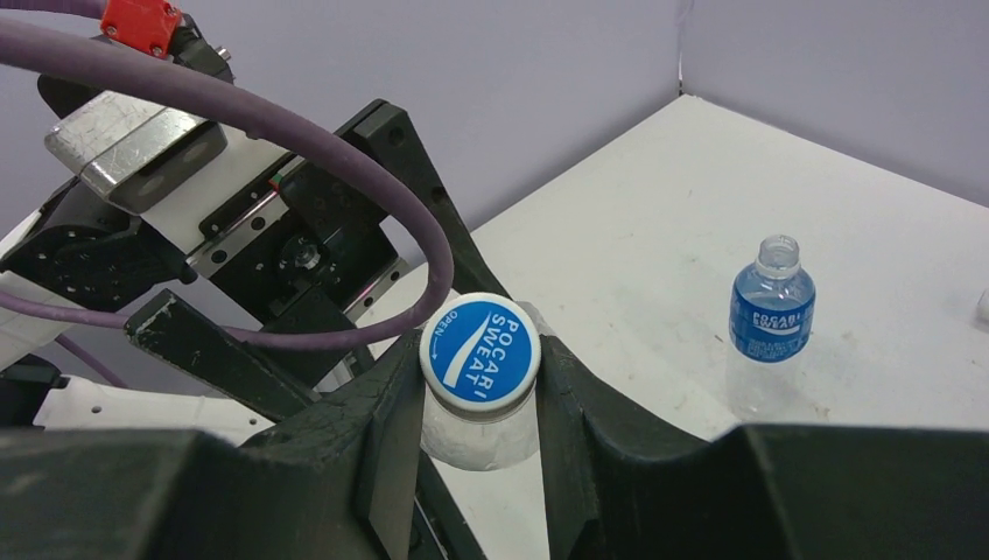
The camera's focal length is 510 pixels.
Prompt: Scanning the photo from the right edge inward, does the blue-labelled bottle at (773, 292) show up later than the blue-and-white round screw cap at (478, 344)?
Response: no

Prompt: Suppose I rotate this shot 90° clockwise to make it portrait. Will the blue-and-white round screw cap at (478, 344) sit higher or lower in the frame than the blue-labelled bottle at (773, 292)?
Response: higher

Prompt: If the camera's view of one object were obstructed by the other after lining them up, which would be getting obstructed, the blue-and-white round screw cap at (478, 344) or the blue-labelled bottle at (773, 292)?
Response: the blue-labelled bottle

